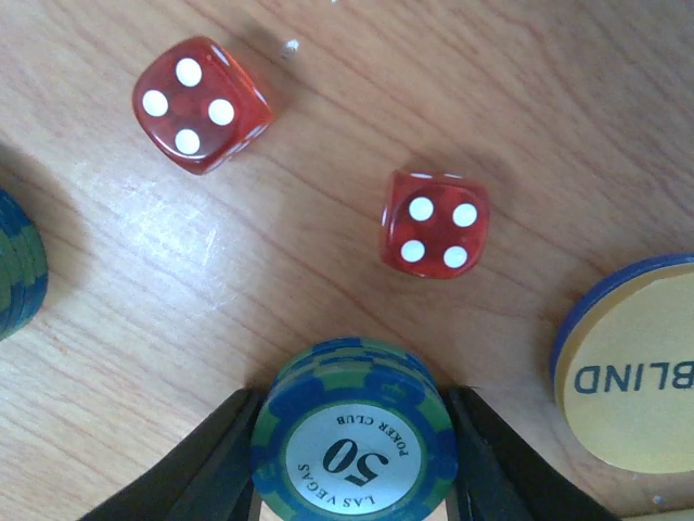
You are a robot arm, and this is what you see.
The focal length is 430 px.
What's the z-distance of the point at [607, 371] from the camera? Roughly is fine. 0.08 metres.
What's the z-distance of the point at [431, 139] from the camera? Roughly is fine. 0.08 metres.
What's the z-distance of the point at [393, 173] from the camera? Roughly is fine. 0.07 metres.
